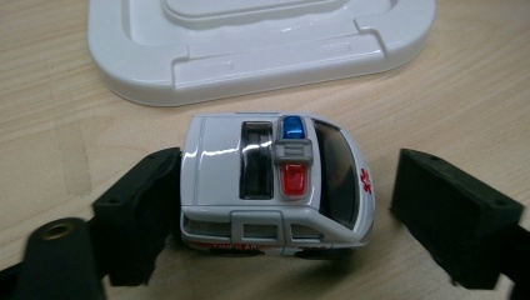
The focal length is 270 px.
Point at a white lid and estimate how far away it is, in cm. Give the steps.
Location: (263, 50)
Endpoints: (90, 53), (418, 53)
Apparent span = 418 - 90 = 328 px
Physical span ~ 15.2 cm
Distance = focal length * physical span / apparent span = 270 * 15.2 / 328 = 12.5 cm
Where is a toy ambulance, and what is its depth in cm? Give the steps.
Location: (275, 188)
Endpoints: (180, 176), (373, 190)
Apparent span = sqrt((373 - 180)**2 + (190 - 176)**2) = 194 px
Physical span ~ 5.3 cm
Distance = focal length * physical span / apparent span = 270 * 5.3 / 194 = 7.4 cm
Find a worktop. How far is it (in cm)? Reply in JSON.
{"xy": [475, 94], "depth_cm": 12.5}
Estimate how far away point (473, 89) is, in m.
0.126
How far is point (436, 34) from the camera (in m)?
0.140
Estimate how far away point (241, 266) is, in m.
0.095
